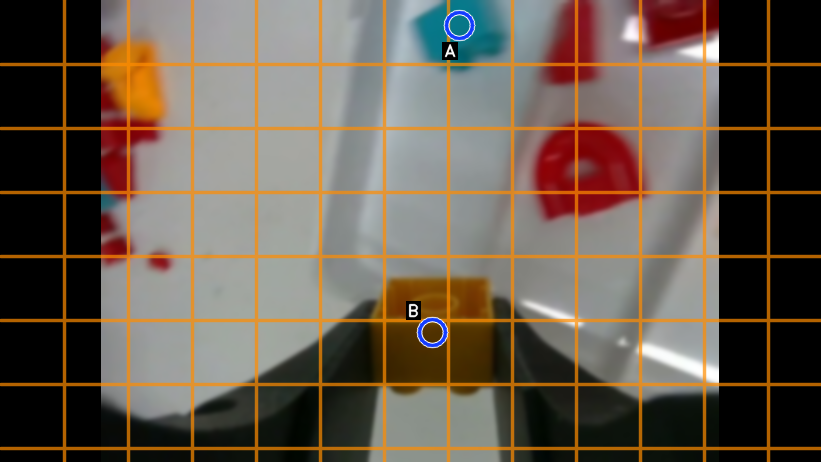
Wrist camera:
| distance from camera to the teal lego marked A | 0.202 meters |
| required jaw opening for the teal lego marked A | 0.037 meters |
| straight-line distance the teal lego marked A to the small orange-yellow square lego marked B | 0.135 meters |
